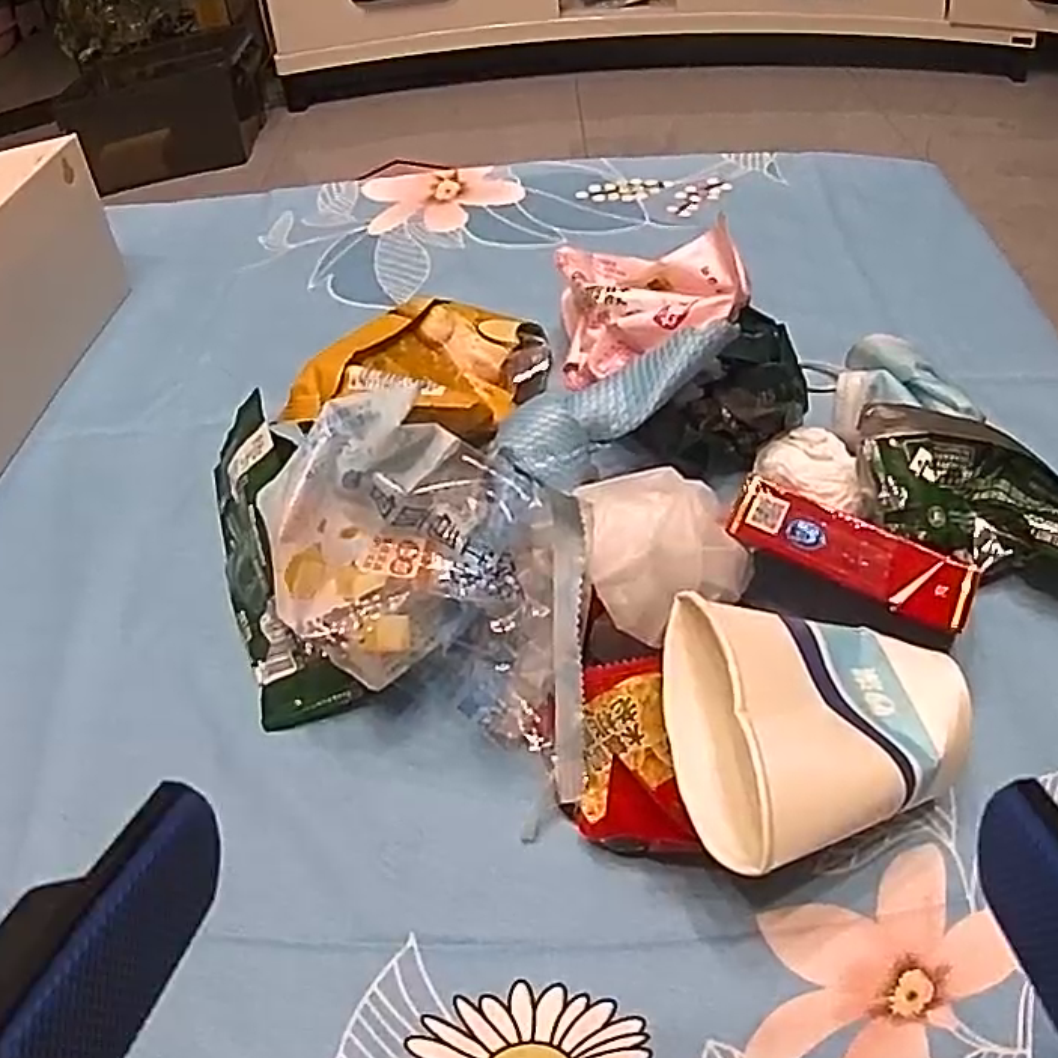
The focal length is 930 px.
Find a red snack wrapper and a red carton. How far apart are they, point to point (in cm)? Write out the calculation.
Red snack wrapper: at (623, 751), depth ≈ 29.3 cm
Red carton: at (849, 551), depth ≈ 30.9 cm
Difference across the image ≈ 10.1 cm
Depth difference = 30.9 - 29.3 = 1.6 cm
Straight-line distance = sqrt(difference across the image^2 + depth difference^2) = sqrt(10.1^2 + 1.6^2) = 10.2 cm
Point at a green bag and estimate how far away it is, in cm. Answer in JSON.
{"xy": [994, 491], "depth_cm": 34.4}
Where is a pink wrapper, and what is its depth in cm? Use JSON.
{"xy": [649, 286], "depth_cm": 39.4}
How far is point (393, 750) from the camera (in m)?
0.322
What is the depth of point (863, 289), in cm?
49.8
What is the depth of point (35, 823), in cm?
30.0
